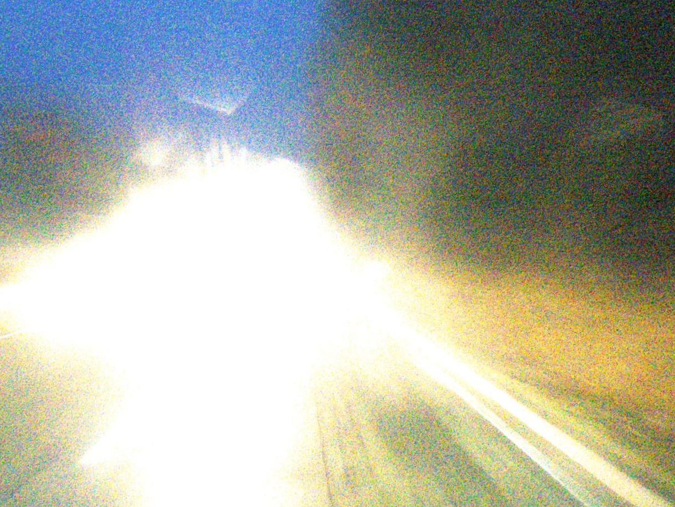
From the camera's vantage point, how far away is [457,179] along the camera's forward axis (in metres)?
35.3

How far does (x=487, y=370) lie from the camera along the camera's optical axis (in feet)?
37.6

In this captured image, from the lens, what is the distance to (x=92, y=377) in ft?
37.8

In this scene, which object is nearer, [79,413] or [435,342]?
[79,413]

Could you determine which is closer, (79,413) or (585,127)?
(79,413)

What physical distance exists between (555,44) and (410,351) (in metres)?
10.1

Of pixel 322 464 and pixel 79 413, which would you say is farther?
pixel 79 413

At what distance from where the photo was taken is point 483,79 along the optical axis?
27.6m

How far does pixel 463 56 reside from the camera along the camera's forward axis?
2998 centimetres

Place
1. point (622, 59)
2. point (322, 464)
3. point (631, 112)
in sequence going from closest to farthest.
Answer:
point (322, 464) < point (622, 59) < point (631, 112)

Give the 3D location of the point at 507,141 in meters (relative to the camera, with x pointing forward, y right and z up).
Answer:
(27.49, 5.18, 3.24)

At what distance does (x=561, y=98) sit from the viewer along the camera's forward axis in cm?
2161

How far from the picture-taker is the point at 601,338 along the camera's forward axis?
12.4 meters

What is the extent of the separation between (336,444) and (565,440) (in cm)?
191

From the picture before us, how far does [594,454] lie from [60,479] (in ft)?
13.0

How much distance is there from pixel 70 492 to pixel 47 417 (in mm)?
2993

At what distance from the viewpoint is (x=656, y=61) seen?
58.4 feet

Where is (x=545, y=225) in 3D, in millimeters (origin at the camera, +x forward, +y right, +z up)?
(24118, 5552, 701)

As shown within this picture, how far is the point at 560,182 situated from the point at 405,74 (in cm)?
830

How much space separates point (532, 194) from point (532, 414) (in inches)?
643

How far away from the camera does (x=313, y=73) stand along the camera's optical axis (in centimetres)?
3160

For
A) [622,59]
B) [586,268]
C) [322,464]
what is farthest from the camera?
[622,59]

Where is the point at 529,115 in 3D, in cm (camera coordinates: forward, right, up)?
(2513, 533, 366)
